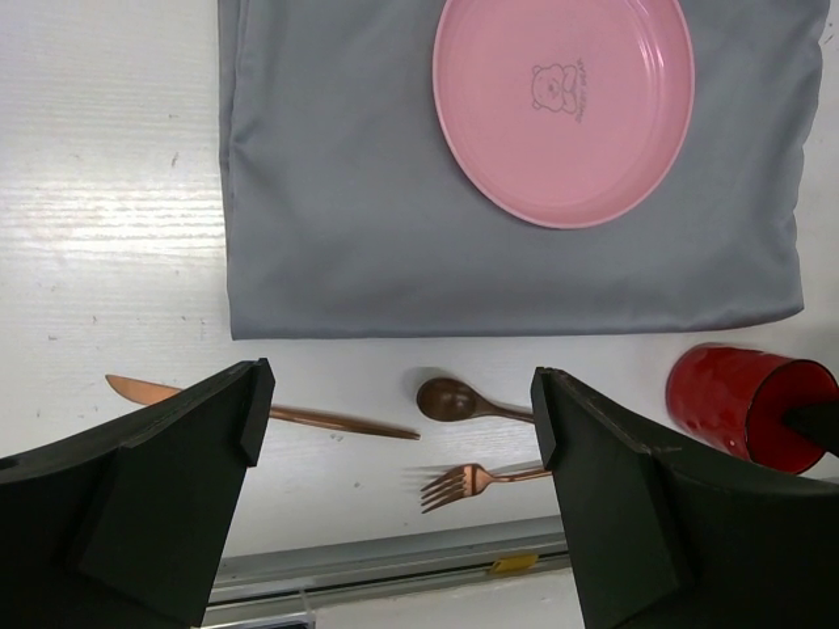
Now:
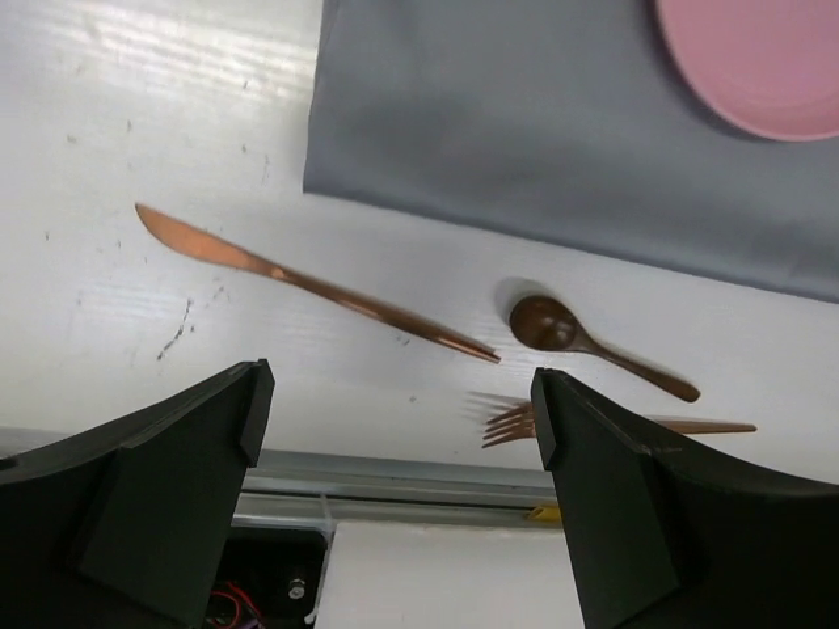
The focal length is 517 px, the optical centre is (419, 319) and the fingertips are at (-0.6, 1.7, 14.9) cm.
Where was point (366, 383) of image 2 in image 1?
[315, 479]
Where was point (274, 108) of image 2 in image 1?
[201, 283]
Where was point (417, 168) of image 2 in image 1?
[316, 303]
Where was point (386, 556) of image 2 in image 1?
out of view
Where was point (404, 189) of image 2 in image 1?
[309, 320]
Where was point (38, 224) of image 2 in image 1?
[31, 406]
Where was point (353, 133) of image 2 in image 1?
[263, 288]
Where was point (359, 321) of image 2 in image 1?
[298, 430]
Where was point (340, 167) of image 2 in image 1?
[257, 314]
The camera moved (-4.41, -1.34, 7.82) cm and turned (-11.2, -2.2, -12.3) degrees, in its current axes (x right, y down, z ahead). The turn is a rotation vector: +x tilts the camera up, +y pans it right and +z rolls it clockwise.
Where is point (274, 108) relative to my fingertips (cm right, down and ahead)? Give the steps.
Same point in image 1: (201, 283)
Lens distortion: small
Without the rotation = (201, 283) rotated by (11.2, 2.2, 12.3) degrees = (239, 135)
Parallax in x = 239 - 274 = -35 px
Pixels from centre = 239 - 419 = -180 px
Depth = (focal length * move right - pixels from centre * move ahead) / parallax = (517 * (-4.41) - (-180) * 7.82) / (-35) = (-2279.97 - (-1407.6)) / (-35) = -872.37 / (-35) = 24.9 cm
Right of the camera = (x - centre x) * depth / focal length = (274 - 419) * 24.9 / 517 = -7.0 cm
Down from the camera = (y - centre y) * depth / focal length = (108 - 319) * 24.9 / 517 = -10.2 cm
Offset = (right, down, depth) - fingertips = (-7.0, -10.2, 24.9) - (-0.6, 1.7, 14.9) = (-6.4, -11.9, 10.0) cm
Between the fingers? no
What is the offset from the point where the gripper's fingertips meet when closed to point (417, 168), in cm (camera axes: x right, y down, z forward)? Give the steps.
Same point in image 1: (316, 303)
Lens distortion: small
Without the rotation = (316, 303) rotated by (11.2, 2.2, 12.3) degrees = (351, 181)
Parallax in x = 351 - 417 = -66 px
Pixels from centre = 351 - 419 = -68 px
Depth = (focal length * move right - pixels from centre * move ahead) / parallax = (517 * (-4.41) - (-68) * 7.82) / (-66) = (-2279.97 - (-531.76)) / (-66) = -1748.21 / (-66) = 26.5 cm
Right of the camera = (x - centre x) * depth / focal length = (417 - 419) * 26.5 / 517 = -0.1 cm
Down from the camera = (y - centre y) * depth / focal length = (168 - 319) * 26.5 / 517 = -7.7 cm
Offset = (right, down, depth) - fingertips = (-0.1, -7.7, 26.5) - (-0.6, 1.7, 14.9) = (0.5, -9.4, 11.6) cm
Between the fingers? no
